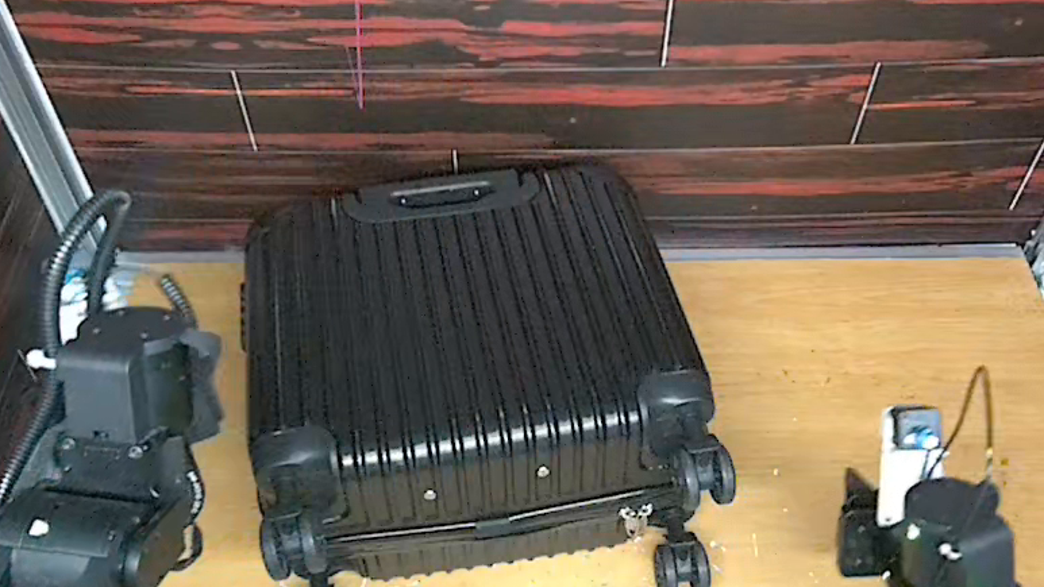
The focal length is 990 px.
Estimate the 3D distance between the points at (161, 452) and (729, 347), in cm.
74.0
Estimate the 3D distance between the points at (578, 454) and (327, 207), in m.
0.361
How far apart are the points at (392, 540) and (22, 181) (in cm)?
62.6
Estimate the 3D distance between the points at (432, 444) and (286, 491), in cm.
12.3
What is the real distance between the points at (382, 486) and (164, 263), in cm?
60.1
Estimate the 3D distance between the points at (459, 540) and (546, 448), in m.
0.136
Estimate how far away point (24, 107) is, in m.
1.056
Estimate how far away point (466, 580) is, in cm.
94.8
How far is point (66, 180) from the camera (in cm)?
113.8
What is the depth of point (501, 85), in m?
1.051
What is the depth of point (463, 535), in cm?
85.6
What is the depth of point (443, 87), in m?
1.057
